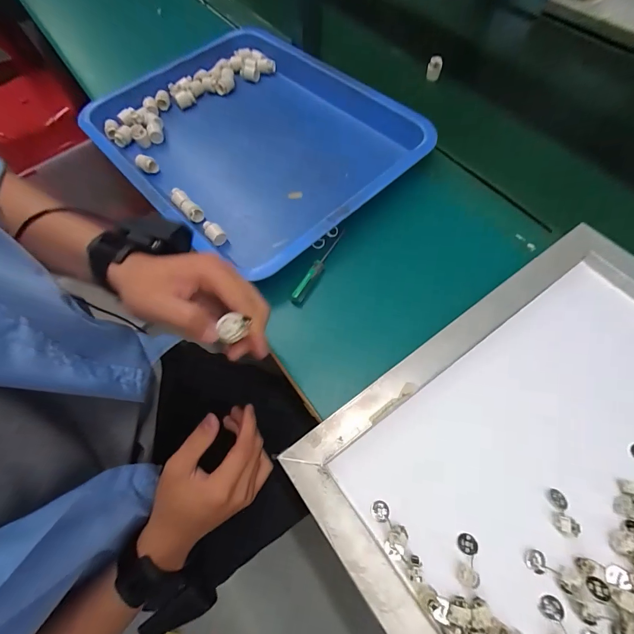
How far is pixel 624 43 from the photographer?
576mm

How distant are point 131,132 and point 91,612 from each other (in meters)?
0.58

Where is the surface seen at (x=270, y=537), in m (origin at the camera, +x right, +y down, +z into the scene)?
(-0.065, 0.306, 0.474)

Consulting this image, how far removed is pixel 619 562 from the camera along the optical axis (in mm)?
266

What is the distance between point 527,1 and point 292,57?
0.50m

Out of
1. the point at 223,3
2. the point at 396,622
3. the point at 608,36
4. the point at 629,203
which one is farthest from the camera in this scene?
the point at 223,3

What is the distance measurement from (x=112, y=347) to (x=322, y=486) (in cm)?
25.6

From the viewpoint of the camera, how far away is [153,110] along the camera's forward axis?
0.53m

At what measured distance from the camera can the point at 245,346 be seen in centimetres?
27.4

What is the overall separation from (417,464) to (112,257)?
346 millimetres

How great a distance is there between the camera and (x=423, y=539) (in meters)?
0.31

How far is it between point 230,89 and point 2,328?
515 millimetres

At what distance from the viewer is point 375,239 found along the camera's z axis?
0.46 meters

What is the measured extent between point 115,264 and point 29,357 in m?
0.09

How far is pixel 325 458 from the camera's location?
29.6 centimetres

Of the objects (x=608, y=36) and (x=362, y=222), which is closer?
(x=362, y=222)

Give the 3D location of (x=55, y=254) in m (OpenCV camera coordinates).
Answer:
(-0.249, -0.059, 0.324)

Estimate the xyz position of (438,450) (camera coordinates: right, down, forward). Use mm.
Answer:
(124, 136, 348)

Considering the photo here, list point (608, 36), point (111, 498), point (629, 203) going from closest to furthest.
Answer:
point (111, 498), point (629, 203), point (608, 36)

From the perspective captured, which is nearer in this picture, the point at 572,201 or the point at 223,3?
the point at 572,201

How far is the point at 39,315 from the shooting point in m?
0.27

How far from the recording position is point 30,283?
27.7 centimetres
